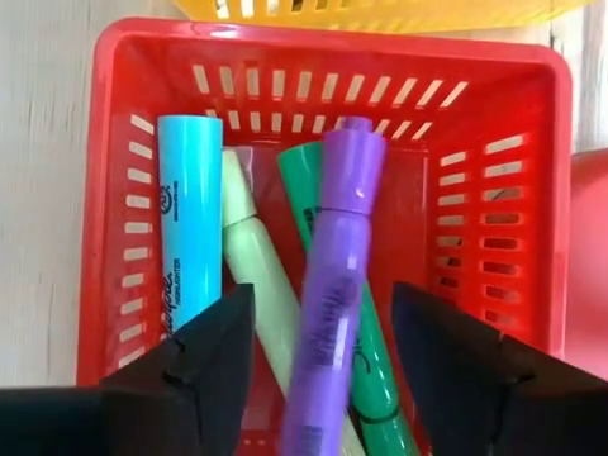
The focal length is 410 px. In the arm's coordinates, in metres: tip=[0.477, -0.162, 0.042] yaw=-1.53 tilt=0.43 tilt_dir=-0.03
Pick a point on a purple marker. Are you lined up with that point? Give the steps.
Purple marker: pixel (332, 291)
Going straight down, the gripper lands at: (325, 293)
Error right in the image ≈ 0.002 m
Error up in the image ≈ 0.001 m
Image right, in the arm's axes = (cos(yaw), sin(yaw)) = (cos(-1.53), sin(-1.53)) = (0.041, -0.999)
Image up, in the arm's axes = (-sin(yaw), cos(yaw)) = (0.999, 0.041)
Move = error right × image right + error up × image up = 0.002 × (0.041, -0.999) + 0.001 × (0.999, 0.041) = (0.001, -0.002) m
New position = tip + move = (0.477, -0.162) + (0.001, -0.002) = (0.478, -0.164) m
Distance to move = √(0.001² + (-0.002)²) = 0.002 m
Lined up (within 0.02 m)? 0.002 < 0.02, so yes
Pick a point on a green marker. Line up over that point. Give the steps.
Green marker: pixel (364, 355)
Going straight down, the gripper lands at: (325, 293)
Error right in the image ≈ 0.015 m
Error up in the image ≈ -0.022 m
Image right, in the arm's axes = (cos(yaw), sin(yaw)) = (cos(-1.53), sin(-1.53)) = (0.041, -0.999)
Image up, in the arm's axes = (-sin(yaw), cos(yaw)) = (0.999, 0.041)
Move = error right × image right + error up × image up = 0.015 × (0.041, -0.999) + (-0.022) × (0.999, 0.041) = (-0.021, -0.016) m
New position = tip + move = (0.477, -0.162) + (-0.021, -0.016) = (0.456, -0.178) m
Distance to move = √((-0.021)² + (-0.016)²) = 0.026 m
Lined up to begin with (within 0.02 m)? 0.026 ≥ 0.02, so no
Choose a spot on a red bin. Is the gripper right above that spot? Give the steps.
Red bin: pixel (136, 204)
Going straight down, the gripper lands at: (325, 293)
Error right in the image ≈ -0.051 m
Error up in the image ≈ 0.024 m
Image right, in the arm's axes = (cos(yaw), sin(yaw)) = (cos(-1.53), sin(-1.53)) = (0.041, -0.999)
Image up, in the arm's axes = (-sin(yaw), cos(yaw)) = (0.999, 0.041)
Move = error right × image right + error up × image up = -0.051 × (0.041, -0.999) + 0.024 × (0.999, 0.041) = (0.022, 0.052) m
New position = tip + move = (0.477, -0.162) + (0.022, 0.052) = (0.499, -0.110) m
Distance to move = √(0.022² + 0.052²) = 0.056 m
Lined up (within 0.02 m)? 0.056 ≥ 0.02, so no
